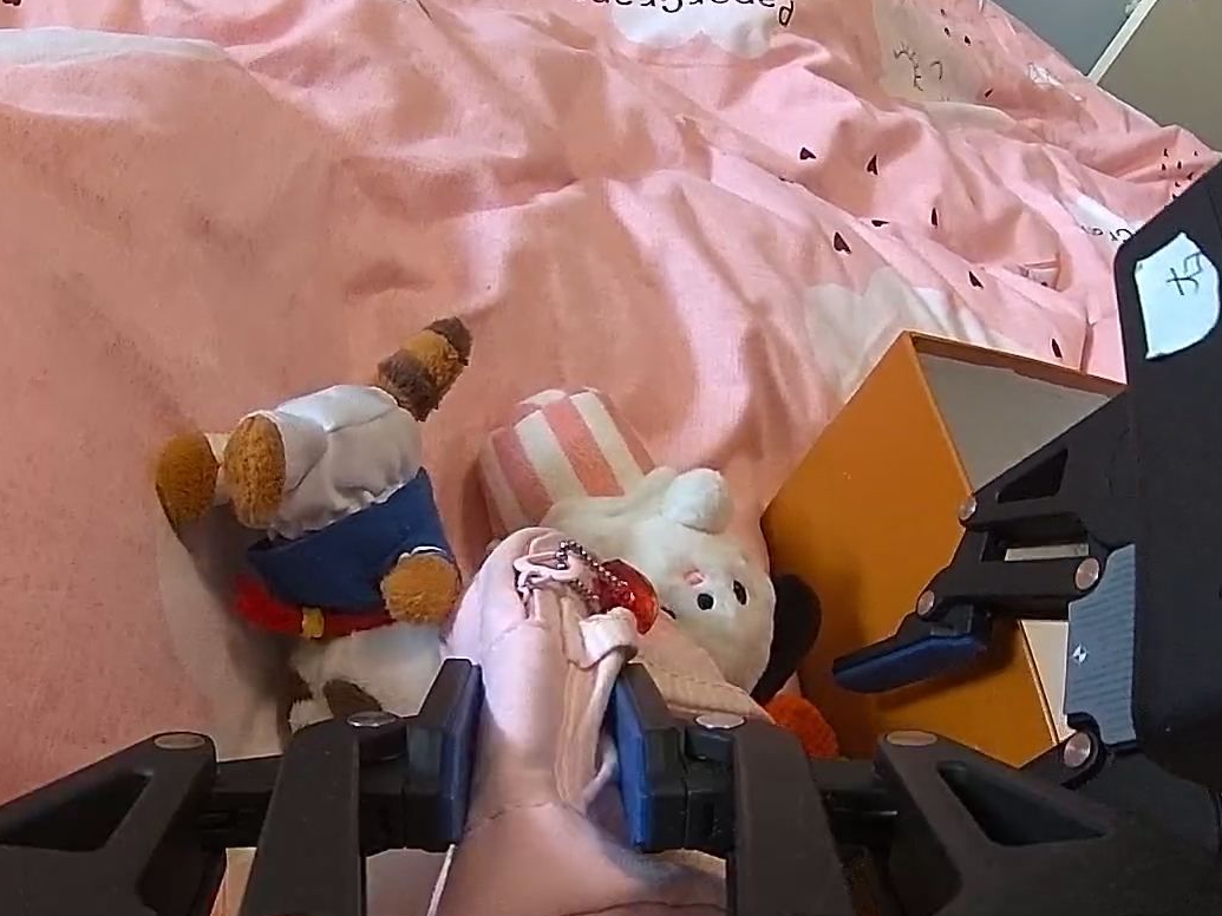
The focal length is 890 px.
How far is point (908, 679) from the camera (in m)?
0.23
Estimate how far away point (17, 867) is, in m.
0.06
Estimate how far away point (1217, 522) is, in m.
0.08
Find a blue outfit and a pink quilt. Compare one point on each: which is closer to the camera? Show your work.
Blue outfit: at (337, 568), depth ≈ 18.2 cm
Pink quilt: at (344, 45), depth ≈ 33.5 cm
Comparison: 18.2 < 33.5
Closer: blue outfit
